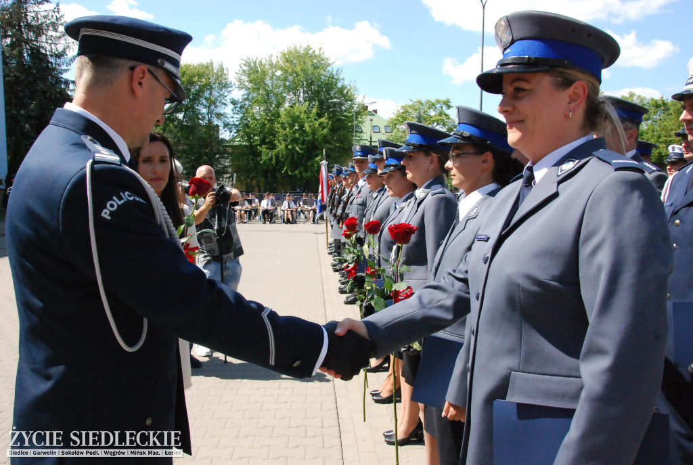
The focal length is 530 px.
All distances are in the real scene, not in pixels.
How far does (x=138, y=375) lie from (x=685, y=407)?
257 cm

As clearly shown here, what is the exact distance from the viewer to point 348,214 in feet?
36.4

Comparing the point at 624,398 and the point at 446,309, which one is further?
the point at 446,309

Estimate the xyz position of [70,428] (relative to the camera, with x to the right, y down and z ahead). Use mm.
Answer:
(-830, 590, 1604)

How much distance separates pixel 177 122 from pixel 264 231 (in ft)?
103

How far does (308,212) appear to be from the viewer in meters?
30.8

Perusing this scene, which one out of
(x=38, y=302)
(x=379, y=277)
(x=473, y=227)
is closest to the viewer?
(x=38, y=302)

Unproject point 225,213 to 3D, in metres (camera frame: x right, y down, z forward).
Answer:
(-1.31, -0.20, 5.74)

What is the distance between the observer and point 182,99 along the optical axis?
6.72 ft

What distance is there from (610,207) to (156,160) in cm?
338

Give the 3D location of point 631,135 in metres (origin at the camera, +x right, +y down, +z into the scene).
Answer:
(2.09, -0.71, 3.91)

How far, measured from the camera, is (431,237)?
370cm

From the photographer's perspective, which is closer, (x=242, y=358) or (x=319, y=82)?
(x=242, y=358)

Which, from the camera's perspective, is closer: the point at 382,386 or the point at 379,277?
the point at 379,277

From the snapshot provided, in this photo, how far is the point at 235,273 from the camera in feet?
19.4

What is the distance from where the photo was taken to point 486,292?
1.69m

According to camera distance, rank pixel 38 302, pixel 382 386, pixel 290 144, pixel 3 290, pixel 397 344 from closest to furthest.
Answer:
pixel 38 302 < pixel 397 344 < pixel 382 386 < pixel 3 290 < pixel 290 144

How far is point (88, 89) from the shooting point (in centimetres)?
177

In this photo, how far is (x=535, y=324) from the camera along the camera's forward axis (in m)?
1.53

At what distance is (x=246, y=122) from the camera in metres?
51.1

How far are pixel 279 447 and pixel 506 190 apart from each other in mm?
2604

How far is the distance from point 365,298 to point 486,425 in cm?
187

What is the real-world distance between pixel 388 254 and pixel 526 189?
9.36 ft
